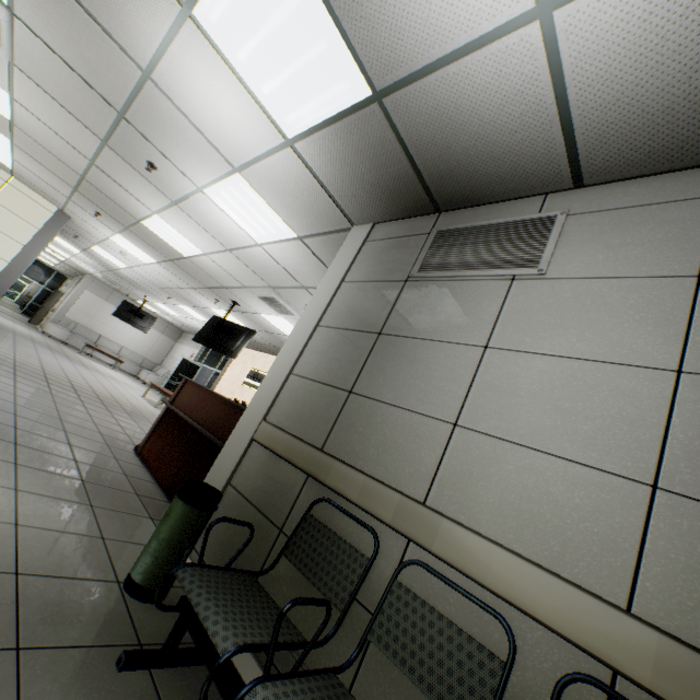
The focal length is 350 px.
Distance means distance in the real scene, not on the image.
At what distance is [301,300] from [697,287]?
17.5ft

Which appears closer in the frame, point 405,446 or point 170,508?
point 405,446

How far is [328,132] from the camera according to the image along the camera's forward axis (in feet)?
8.86

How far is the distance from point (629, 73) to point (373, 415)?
2.12m

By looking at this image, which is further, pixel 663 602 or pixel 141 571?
pixel 141 571

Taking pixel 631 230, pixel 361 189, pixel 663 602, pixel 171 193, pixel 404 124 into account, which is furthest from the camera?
pixel 171 193

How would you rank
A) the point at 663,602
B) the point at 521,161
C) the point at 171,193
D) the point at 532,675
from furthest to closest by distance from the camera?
the point at 171,193 > the point at 521,161 > the point at 532,675 > the point at 663,602

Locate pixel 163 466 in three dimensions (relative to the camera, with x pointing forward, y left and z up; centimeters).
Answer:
(412, 220, -137)

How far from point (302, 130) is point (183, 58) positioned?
1.05 m

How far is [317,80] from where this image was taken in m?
2.35

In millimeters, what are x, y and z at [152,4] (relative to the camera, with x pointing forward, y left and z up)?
(2428, 1369, 2394)

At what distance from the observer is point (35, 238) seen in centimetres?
823

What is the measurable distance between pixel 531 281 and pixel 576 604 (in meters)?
1.56

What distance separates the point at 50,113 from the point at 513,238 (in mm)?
5816

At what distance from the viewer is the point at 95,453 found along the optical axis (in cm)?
397

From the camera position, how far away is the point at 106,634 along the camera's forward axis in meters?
1.64

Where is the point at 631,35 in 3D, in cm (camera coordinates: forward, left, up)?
(150, -120, 135)

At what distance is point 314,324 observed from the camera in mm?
3104

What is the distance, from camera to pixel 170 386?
15336 millimetres

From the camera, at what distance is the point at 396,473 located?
192 centimetres

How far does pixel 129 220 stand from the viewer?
22.2 ft

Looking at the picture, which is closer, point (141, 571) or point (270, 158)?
point (141, 571)

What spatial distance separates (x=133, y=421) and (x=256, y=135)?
6.03 metres
